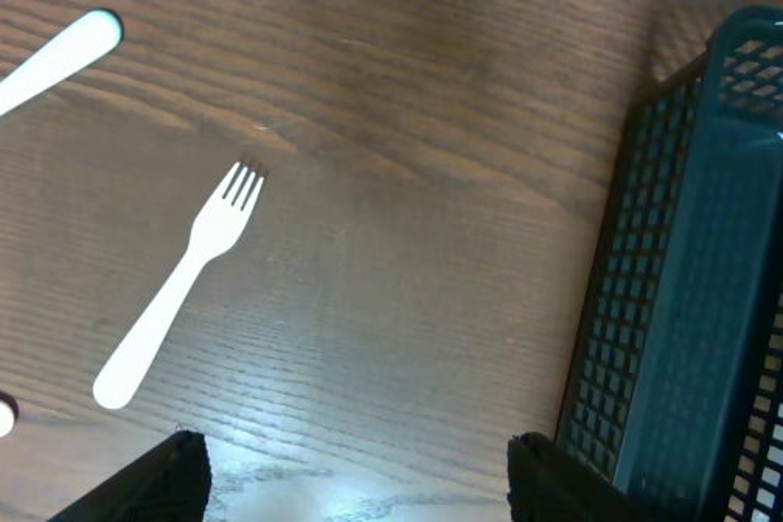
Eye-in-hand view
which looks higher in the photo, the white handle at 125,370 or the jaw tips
The white handle at 125,370

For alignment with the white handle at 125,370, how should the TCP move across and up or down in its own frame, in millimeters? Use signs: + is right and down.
(-132, 104)

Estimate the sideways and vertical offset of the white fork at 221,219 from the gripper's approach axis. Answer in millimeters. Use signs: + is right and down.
(-75, 25)

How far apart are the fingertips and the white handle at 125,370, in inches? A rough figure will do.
9

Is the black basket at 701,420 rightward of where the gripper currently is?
Yes

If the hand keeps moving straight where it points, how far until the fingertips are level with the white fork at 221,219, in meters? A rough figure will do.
0.21

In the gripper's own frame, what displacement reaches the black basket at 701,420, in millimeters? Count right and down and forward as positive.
(216, 141, 169)

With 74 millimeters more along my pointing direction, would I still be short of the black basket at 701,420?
Yes

